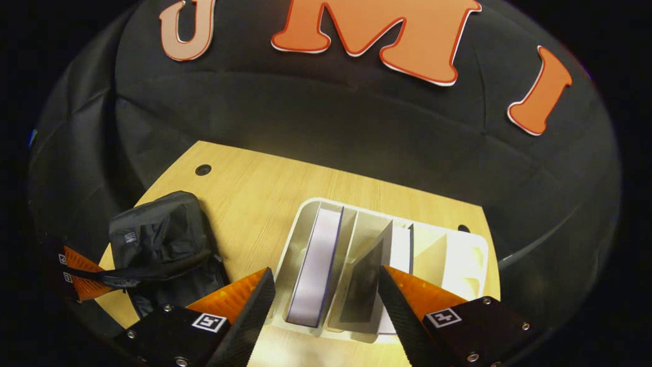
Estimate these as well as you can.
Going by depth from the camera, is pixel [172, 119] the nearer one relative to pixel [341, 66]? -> no
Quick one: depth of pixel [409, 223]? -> roughly 26.9cm
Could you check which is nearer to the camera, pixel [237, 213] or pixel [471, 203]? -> pixel [237, 213]
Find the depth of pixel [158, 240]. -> roughly 29.0cm
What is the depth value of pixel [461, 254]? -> roughly 25.0cm
